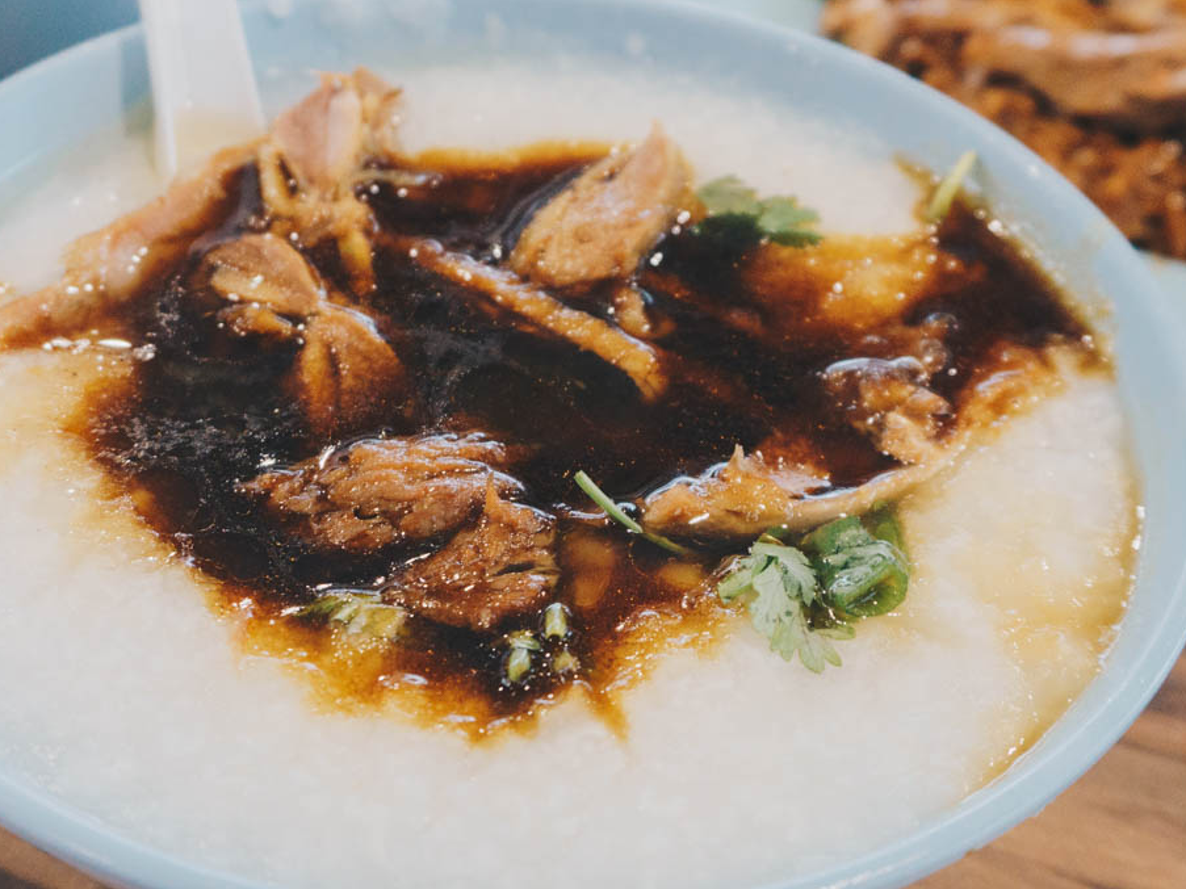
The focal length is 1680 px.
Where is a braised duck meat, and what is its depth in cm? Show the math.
Location: (386, 489)
Edges: (268, 507), (502, 472)
Size in the image = √((502 − 268)² + (507 − 472)²) = 237 px
Actual size ≈ 2.7 cm
Depth = focal length × actual size ÷ size in the image = 1680 × 2.7 ÷ 237 = 19.1 cm
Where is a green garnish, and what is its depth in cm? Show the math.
Location: (820, 586)
Edges: (749, 613), (902, 552)
Size in the image = √((902 − 749)² + (613 − 552)²) = 165 px
Actual size ≈ 1.9 cm
Depth = focal length × actual size ÷ size in the image = 1680 × 1.9 ÷ 165 = 19.3 cm
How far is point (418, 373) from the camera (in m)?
0.211
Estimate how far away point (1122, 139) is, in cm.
32.4
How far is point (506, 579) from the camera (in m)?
0.188
